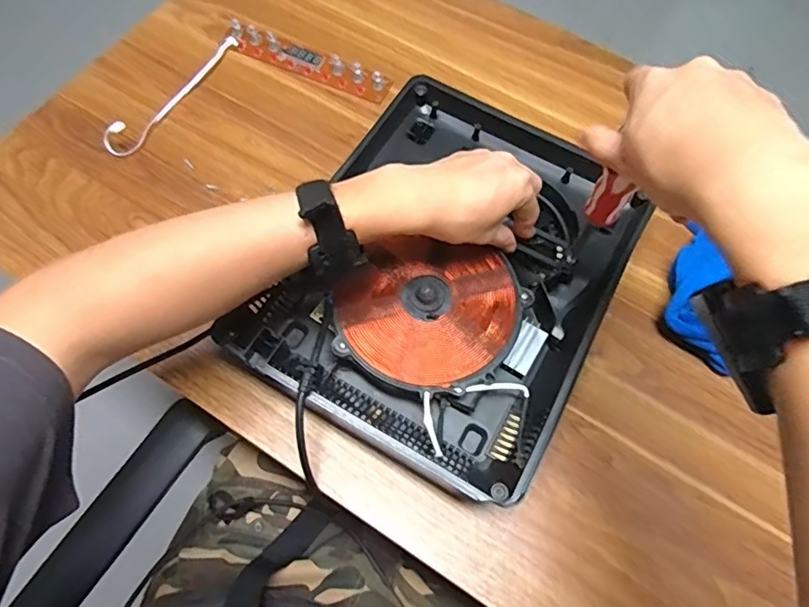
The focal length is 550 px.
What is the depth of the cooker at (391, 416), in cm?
50.0
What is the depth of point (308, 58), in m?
0.617
